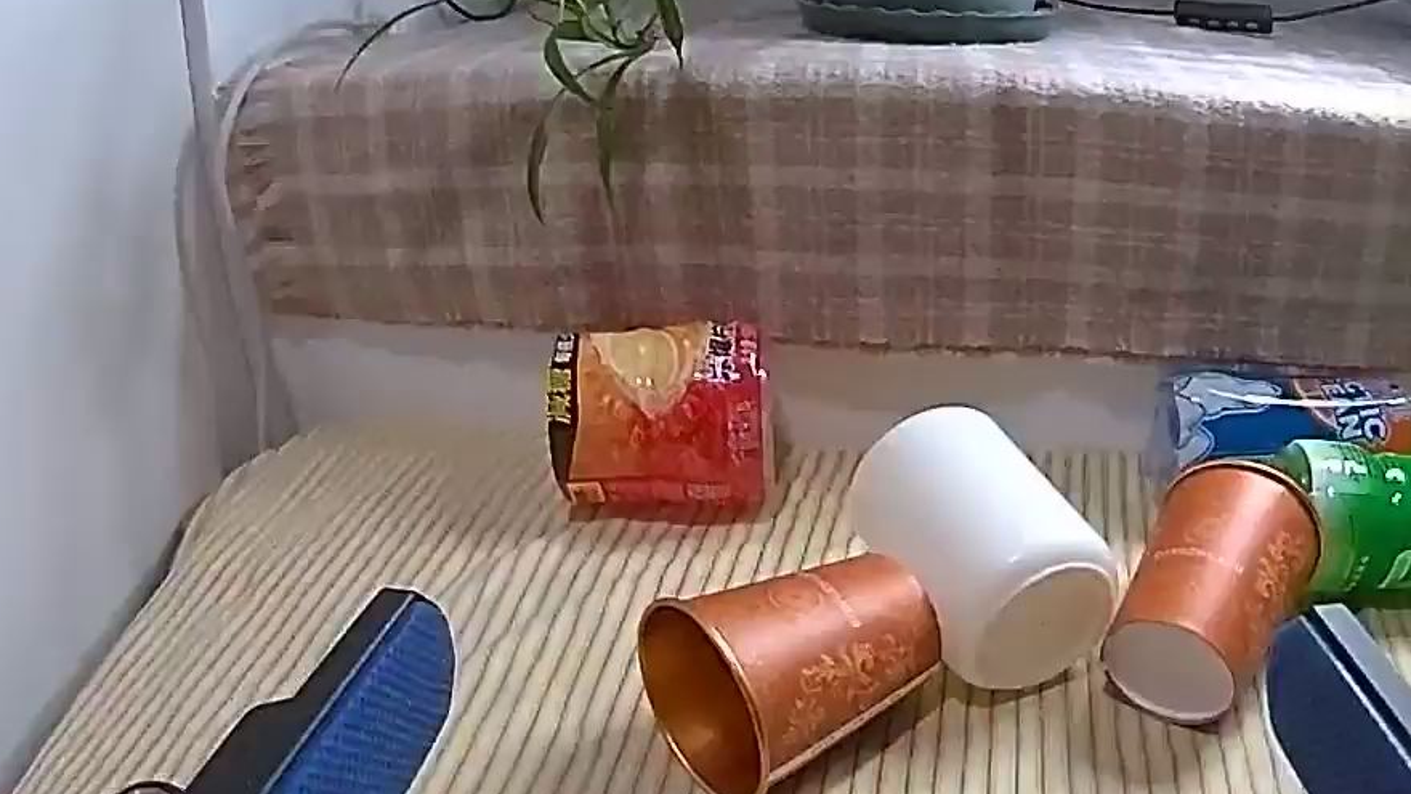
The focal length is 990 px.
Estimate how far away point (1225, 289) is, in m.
0.45
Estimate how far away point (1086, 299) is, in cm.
45.5
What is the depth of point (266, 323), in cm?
50.2
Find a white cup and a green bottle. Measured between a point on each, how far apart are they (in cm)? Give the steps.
White cup: at (1020, 583), depth ~ 31.7 cm
Green bottle: at (1403, 525), depth ~ 35.7 cm
Offset across the image ~ 17.2 cm
Depth offset = 35.7 - 31.7 = 4.0 cm
Straight-line distance = sqrt(offset across the image**2 + depth offset**2) = sqrt(17.2**2 + 4.0**2) = 17.7 cm
